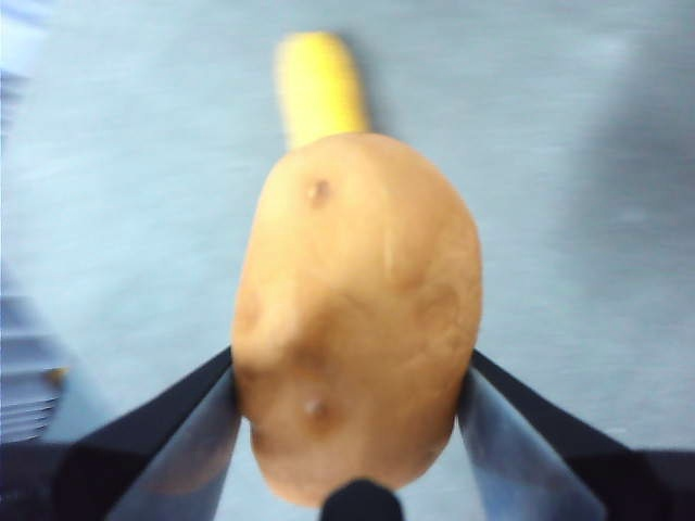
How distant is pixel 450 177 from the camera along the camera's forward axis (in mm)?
296

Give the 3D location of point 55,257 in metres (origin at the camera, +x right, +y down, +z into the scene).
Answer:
(-0.298, -0.001, 0.488)

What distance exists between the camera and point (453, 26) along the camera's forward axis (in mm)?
298

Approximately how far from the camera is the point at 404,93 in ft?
1.023

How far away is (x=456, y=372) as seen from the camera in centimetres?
10.6

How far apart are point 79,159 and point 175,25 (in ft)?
0.536

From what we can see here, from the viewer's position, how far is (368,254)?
0.295ft

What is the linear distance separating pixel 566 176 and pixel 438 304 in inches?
7.95

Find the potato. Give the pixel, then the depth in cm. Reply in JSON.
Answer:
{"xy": [358, 315], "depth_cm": 9.1}

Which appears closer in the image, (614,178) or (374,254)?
(374,254)

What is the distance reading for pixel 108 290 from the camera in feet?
1.467

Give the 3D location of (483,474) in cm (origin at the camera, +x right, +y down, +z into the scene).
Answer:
(2.8, 4.8, 10.8)

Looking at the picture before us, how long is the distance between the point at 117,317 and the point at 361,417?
15.99 inches

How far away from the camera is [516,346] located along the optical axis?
0.898 feet

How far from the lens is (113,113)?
1.477 ft

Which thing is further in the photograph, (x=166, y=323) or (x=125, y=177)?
(x=125, y=177)

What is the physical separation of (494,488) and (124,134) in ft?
1.458
